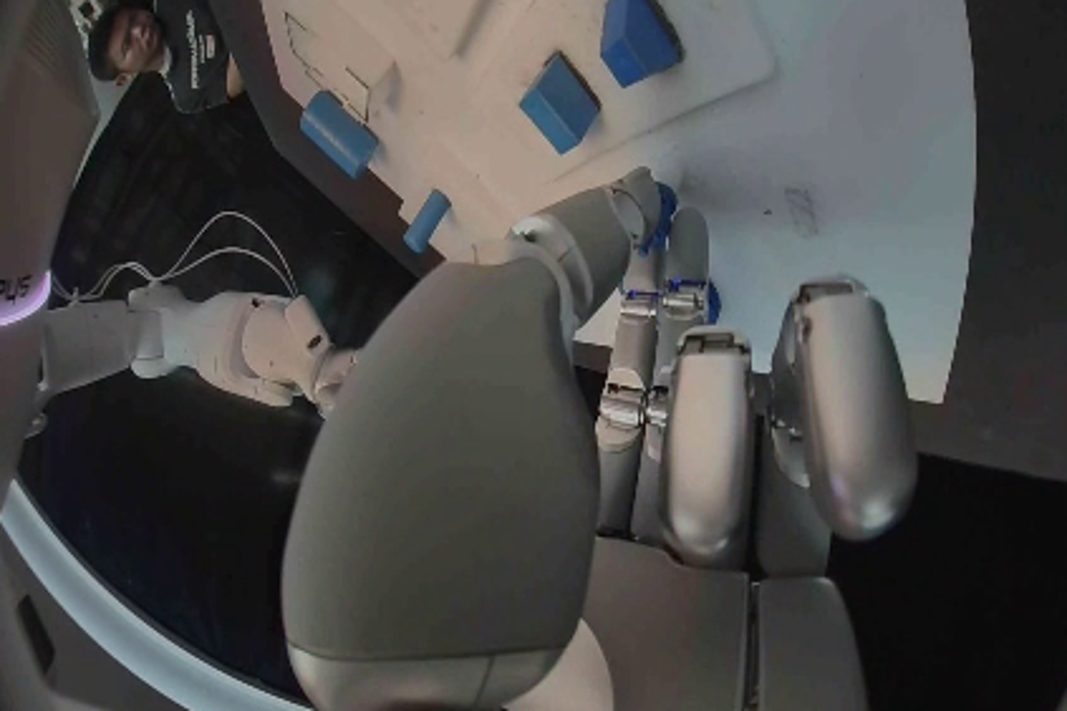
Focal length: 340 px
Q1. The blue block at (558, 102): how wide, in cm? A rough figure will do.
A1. 2 centimetres

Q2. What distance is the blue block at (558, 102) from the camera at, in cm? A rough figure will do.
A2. 10 centimetres

